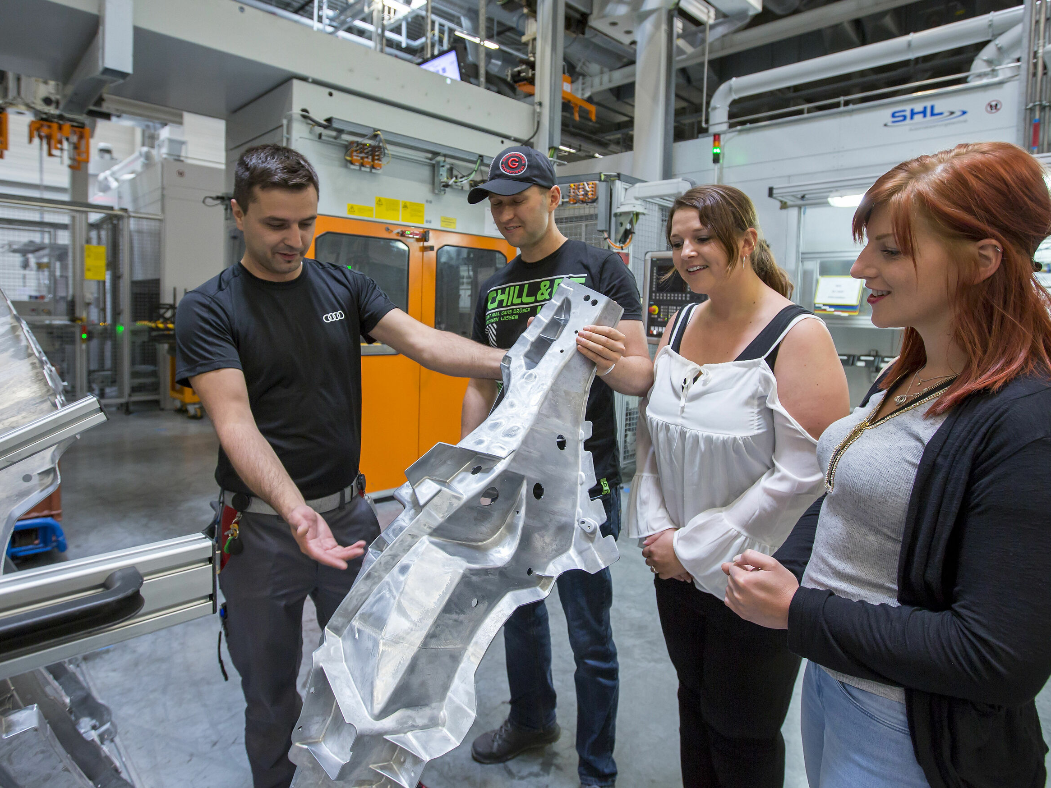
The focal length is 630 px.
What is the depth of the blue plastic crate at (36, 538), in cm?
327.1
